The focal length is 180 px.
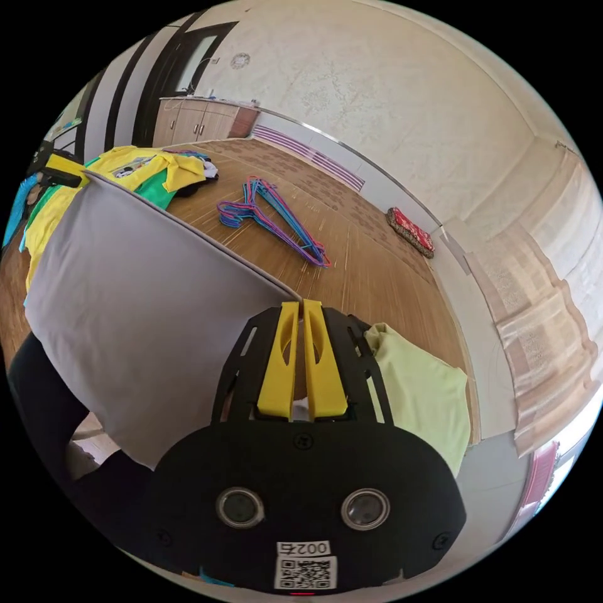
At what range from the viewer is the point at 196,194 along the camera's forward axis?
1.757 ft

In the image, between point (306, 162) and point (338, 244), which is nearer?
point (338, 244)

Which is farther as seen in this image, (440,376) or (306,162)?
(306,162)

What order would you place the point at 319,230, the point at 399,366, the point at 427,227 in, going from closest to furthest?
the point at 399,366 < the point at 319,230 < the point at 427,227

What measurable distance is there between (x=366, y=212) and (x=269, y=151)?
3.949 ft

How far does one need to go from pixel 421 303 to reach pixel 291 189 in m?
1.074

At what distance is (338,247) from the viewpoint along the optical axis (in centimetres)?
79.1

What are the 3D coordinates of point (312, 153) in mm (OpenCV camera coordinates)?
(119, -1815, 1650)

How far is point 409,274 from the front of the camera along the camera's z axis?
1123 millimetres

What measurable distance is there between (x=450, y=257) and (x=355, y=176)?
1478 millimetres

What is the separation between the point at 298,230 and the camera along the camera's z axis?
0.647 m

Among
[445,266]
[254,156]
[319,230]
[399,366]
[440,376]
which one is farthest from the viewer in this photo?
[445,266]

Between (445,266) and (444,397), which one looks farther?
(445,266)

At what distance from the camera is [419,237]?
5.615ft

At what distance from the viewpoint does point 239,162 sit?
91.2 cm

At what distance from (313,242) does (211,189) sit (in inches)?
20.07

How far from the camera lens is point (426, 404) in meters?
0.241

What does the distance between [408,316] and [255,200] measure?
2.985ft

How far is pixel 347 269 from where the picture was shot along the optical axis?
72.0 cm

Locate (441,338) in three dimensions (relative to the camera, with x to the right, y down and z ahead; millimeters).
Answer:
(833, 197, 852)

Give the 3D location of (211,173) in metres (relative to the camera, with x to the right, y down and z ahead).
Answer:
(-0.398, -0.576, 0.584)

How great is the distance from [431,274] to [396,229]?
609 mm

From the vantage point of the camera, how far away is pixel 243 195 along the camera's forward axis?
676 mm
